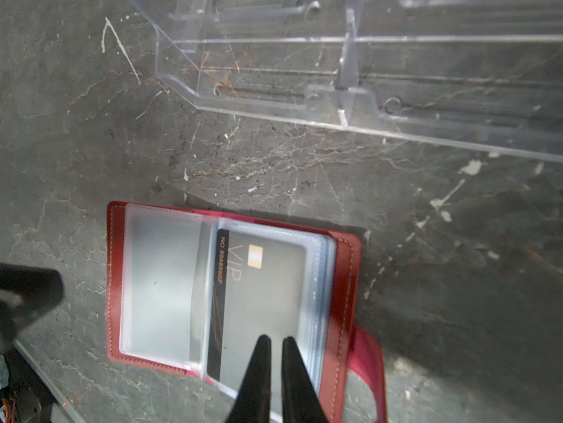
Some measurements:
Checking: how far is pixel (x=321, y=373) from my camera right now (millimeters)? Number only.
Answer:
117
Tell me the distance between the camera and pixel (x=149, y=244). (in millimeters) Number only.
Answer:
155
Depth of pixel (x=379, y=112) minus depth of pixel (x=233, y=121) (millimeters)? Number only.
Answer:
-33
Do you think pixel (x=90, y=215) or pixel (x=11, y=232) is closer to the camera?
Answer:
pixel (x=90, y=215)
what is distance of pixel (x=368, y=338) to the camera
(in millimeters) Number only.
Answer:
115
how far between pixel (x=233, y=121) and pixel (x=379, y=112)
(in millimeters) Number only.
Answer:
82
